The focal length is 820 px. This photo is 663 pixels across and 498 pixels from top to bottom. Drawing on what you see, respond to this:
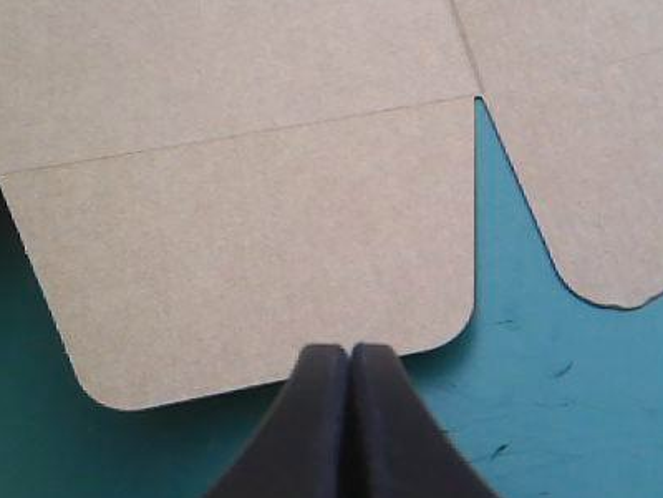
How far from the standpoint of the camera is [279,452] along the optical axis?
3.51 inches

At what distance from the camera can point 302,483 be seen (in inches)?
3.27

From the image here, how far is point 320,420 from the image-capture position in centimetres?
9.6

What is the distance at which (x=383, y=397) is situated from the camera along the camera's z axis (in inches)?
3.99

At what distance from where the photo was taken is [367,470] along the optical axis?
0.089 metres

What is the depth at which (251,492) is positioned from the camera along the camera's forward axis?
0.268 ft

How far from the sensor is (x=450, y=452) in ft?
0.297

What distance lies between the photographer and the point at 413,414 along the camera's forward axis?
0.098 meters
